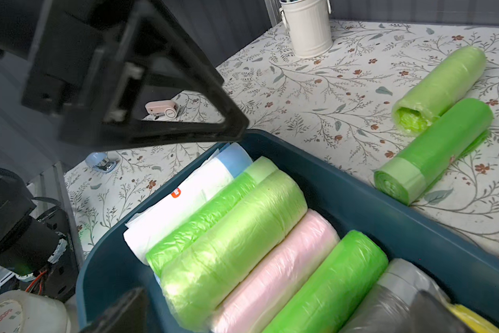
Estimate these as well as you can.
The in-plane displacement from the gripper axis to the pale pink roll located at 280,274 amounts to 0.1 inches left and 3.8 inches down.
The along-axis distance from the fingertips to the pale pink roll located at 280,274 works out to 3.8 inches.
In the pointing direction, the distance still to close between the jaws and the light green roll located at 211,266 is 3.3 inches.
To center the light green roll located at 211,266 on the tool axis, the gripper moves 2.1 inches left and 3.0 inches down.
